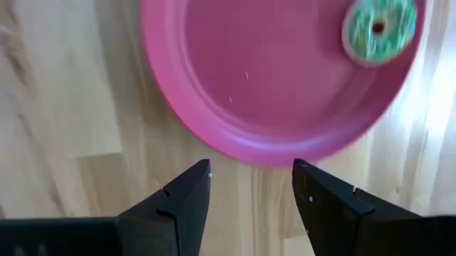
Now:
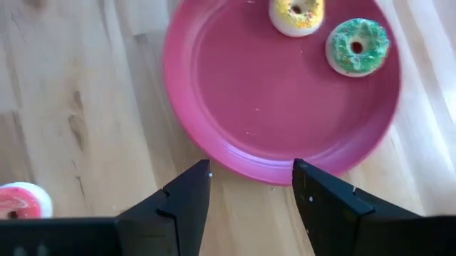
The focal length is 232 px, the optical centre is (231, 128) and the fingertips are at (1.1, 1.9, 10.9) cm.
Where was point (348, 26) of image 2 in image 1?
[380, 1]
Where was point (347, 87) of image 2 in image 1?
[350, 72]
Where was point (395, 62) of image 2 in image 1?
[406, 60]
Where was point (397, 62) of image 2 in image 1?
[410, 62]
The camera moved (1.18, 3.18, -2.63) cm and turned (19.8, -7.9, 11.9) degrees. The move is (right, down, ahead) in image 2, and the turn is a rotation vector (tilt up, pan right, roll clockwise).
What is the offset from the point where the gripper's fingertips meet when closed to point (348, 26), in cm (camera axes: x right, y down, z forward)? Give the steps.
In image 1: (380, 1)
Lens distortion: small
With the camera's turn undone = (380, 1) rotated by (-19.8, 7.9, -11.9) degrees = (383, 56)
Disparity in x = 383 - 348 = 35 px
Pixels from centre = 383 - 231 = 152 px
Depth = (focal length * move right - pixels from centre * move ahead) / disparity = (232 * 1.18 - 152 * (-2.63)) / 35 = (273.76 - (-399.76)) / 35 = 673.52 / 35 = 19.2 cm
Right of the camera = (x - centre x) * depth / focal length = (348 - 231) * 19.2 / 232 = 9.7 cm
Down from the camera = (y - centre y) * depth / focal length = (26 - 128) * 19.2 / 232 = -8.4 cm
From the fingertips = (right, down, depth) - fingertips = (9.7, -8.4, 19.2) - (1.1, 1.9, 10.9) = (8.6, -10.3, 8.3) cm
If I closed now, would that point be between the fingertips? no
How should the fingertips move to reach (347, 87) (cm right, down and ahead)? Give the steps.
In image 1: (350, 72)
Lens distortion: small
With the camera's turn undone = (350, 72) rotated by (-19.8, 7.9, -11.9) degrees = (381, 124)
Disparity in y = 124 - 87 = 37 px
Pixels from centre = 124 - 128 = -4 px
Depth = (focal length * move down - pixels from centre * move ahead) / disparity = (232 * 3.18 - (-4) * (-2.63)) / 37 = (737.76 - 10.52) / 37 = 727.24 / 37 = 19.7 cm
Right of the camera: about 10.0 cm
Down from the camera: about -3.5 cm
From the fingertips = (right, down, depth) - fingertips = (10.0, -3.5, 19.7) - (1.1, 1.9, 10.9) = (8.9, -5.4, 8.8) cm
If I closed now, would that point be between the fingertips? no
